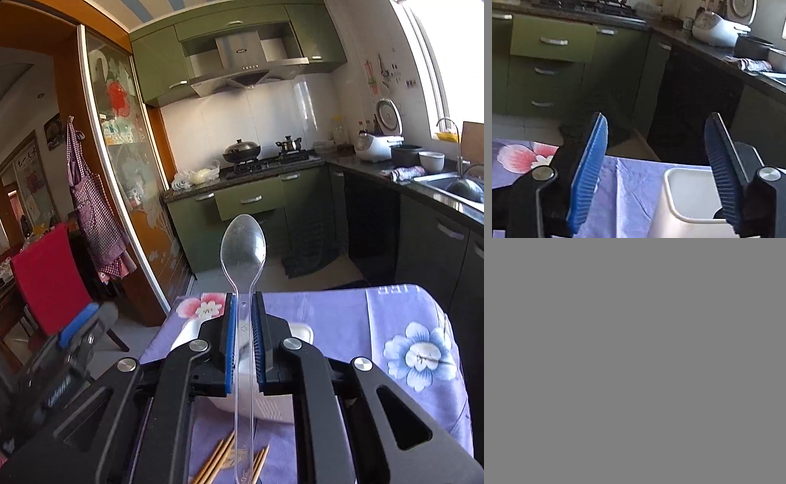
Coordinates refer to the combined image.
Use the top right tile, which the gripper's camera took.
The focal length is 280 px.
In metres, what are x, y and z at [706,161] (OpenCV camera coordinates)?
(0.310, 0.209, 1.284)

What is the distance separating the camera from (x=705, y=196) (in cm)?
24.4

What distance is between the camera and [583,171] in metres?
0.091

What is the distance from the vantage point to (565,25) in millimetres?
1428

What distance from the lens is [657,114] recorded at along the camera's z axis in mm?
1690

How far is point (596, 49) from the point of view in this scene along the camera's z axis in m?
1.647

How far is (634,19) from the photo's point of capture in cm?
174.0

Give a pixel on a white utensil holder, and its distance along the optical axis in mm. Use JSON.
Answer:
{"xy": [694, 236], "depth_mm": 190}

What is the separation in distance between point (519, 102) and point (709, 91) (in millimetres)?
1145

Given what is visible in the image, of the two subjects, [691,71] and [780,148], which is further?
[691,71]

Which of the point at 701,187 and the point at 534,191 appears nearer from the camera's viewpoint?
the point at 534,191

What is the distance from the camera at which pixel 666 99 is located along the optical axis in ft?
5.237

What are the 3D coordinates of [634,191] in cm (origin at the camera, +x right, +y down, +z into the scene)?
(-0.7, 11.5, 43.2)

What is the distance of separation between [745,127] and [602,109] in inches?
42.27

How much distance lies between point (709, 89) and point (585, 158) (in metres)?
1.211

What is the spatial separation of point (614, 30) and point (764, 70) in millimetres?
932

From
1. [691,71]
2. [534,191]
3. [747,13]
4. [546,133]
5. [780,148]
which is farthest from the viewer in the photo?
[546,133]

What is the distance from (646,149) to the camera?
1.868 metres
